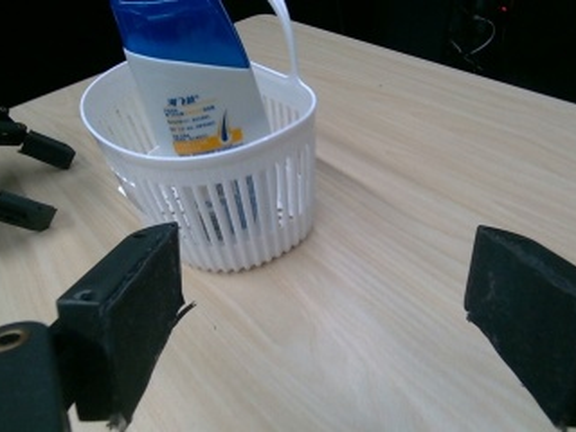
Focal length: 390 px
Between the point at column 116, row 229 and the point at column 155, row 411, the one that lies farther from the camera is the point at column 116, row 229.
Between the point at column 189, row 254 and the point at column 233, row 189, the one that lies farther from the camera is the point at column 189, row 254.
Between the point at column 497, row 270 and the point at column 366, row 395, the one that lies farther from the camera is the point at column 366, row 395.
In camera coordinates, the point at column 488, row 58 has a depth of 151 cm.
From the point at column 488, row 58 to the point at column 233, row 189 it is 164 cm.
